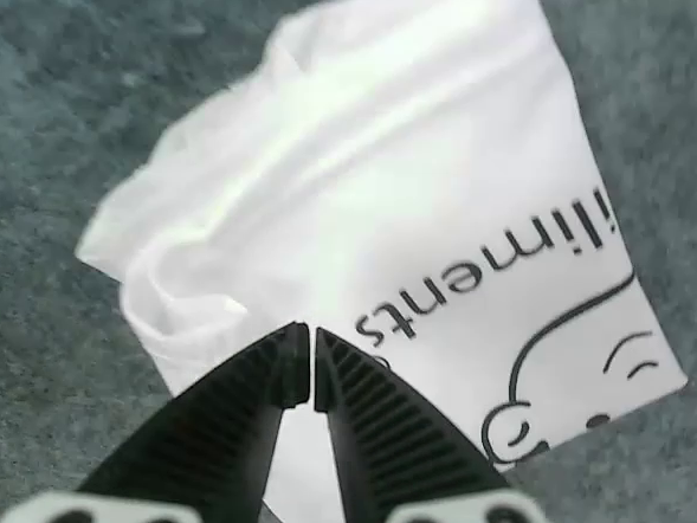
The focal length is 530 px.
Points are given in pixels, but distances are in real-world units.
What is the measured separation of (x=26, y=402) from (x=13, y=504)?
5.9cm

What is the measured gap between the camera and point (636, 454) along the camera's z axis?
0.745 ft

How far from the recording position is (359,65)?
160mm

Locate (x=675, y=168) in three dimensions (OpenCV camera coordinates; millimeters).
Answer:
(108, -31, 177)

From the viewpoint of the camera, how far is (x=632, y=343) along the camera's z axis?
8.05 inches

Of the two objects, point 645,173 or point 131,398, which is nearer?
point 645,173

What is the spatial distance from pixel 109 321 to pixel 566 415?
0.596ft

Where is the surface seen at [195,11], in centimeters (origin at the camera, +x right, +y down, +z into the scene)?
(-4.4, -7.2, 15.4)

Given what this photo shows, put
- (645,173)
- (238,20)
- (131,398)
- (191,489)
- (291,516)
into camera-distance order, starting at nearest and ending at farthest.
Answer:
1. (191,489)
2. (238,20)
3. (645,173)
4. (131,398)
5. (291,516)

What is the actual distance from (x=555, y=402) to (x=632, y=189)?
89mm

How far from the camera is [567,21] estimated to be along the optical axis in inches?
6.20

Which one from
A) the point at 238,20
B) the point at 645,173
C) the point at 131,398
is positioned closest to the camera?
the point at 238,20

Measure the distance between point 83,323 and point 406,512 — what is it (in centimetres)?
16.0

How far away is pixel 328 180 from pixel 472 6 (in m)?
0.065

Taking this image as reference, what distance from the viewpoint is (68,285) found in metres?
0.190

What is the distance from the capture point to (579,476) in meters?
0.231

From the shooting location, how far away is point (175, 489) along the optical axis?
82mm

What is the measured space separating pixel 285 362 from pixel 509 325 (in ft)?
0.366

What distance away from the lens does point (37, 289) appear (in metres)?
0.190

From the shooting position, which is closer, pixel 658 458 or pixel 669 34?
pixel 669 34

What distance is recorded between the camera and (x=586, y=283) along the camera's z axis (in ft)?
0.636

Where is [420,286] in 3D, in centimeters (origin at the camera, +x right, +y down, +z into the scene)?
(2.5, 0.9, 18.2)

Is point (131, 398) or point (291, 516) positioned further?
point (291, 516)
